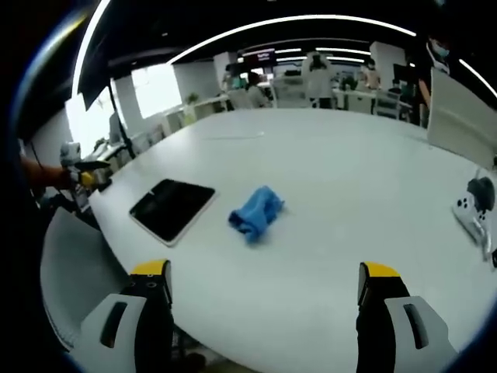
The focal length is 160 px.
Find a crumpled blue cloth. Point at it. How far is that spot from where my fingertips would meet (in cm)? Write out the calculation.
Where the fingertips would meet: at (270, 257), depth ~ 12.8 cm
Crumpled blue cloth: at (256, 211), depth ~ 25.1 cm
Ahead = object depth - fingertip depth = 25.1 - 12.8 = 12.3 cm
Right of the fingertips ~ -1.2 cm
Down from the fingertips ~ -2.2 cm
Total distance = sqrt(ahead**2 + right**2 + down**2) = sqrt(12.3**2 + (-1.2)**2 + (-2.2)**2) = 12.6 cm
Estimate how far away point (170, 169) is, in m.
0.508
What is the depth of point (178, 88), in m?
4.450
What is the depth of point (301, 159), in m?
0.419
